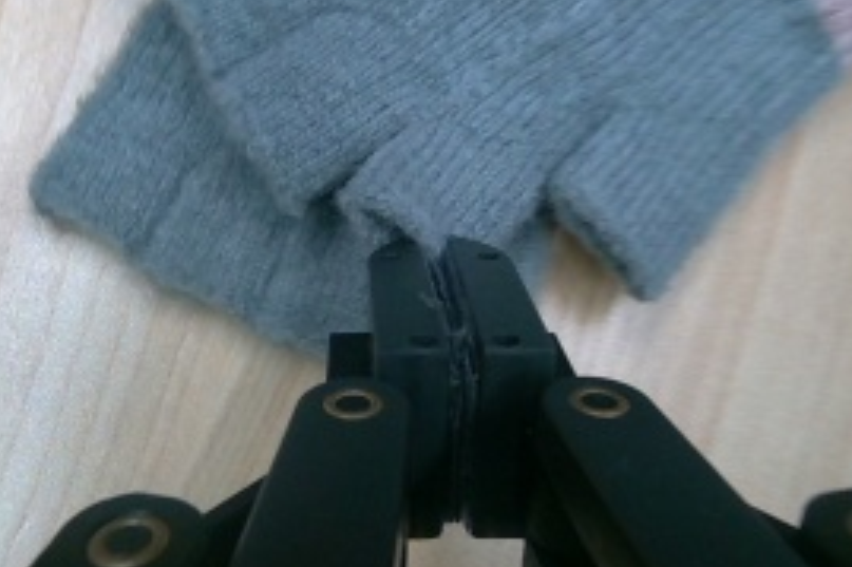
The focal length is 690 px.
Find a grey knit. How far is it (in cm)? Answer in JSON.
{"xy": [467, 80], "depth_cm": 11.7}
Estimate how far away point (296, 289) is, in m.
0.112
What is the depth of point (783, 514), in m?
0.129
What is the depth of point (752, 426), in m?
0.131
